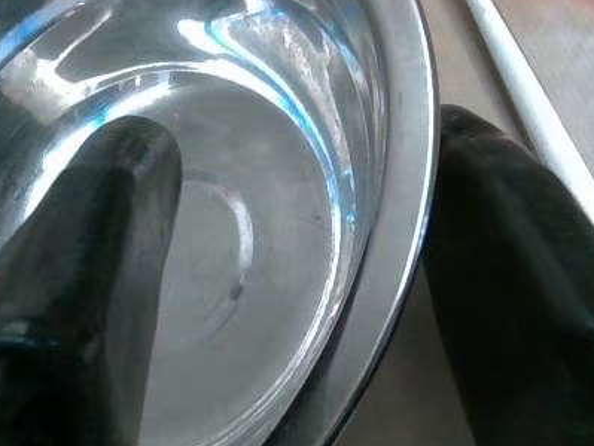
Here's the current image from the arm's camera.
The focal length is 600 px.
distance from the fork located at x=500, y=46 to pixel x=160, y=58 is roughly eight centimetres
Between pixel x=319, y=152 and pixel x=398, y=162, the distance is five centimetres.
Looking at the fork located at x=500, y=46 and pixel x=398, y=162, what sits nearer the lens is pixel x=398, y=162.
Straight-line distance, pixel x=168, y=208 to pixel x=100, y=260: three centimetres.
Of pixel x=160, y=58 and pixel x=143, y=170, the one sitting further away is pixel x=160, y=58.
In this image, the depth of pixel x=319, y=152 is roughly twelve centimetres.
